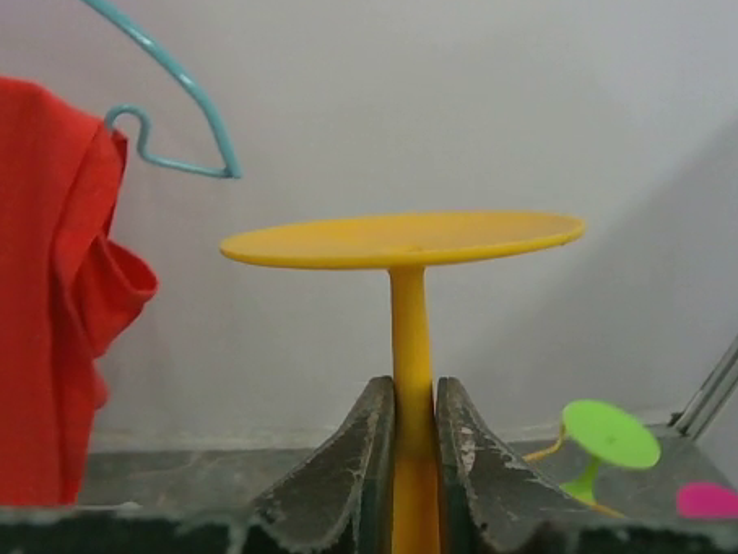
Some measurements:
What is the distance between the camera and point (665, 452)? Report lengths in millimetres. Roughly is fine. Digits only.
876
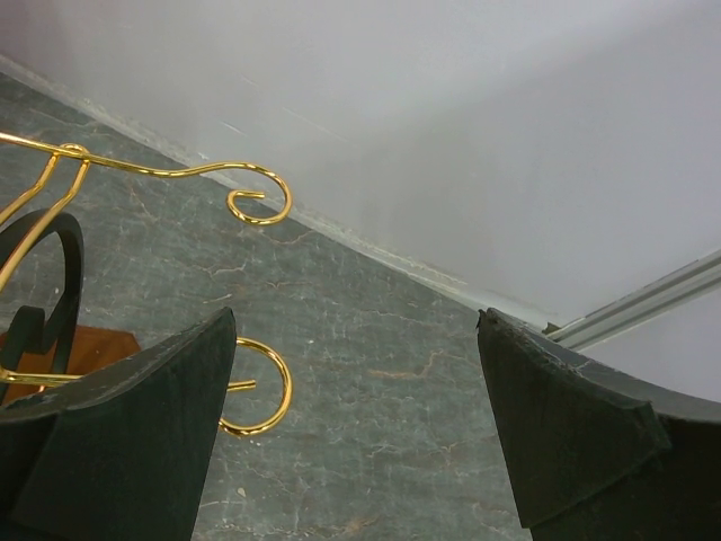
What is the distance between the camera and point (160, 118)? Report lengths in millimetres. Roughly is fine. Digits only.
533
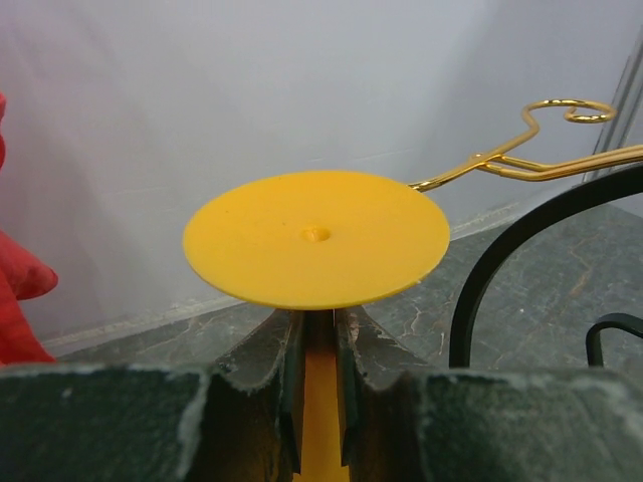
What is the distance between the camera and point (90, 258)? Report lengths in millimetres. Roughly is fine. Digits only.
386
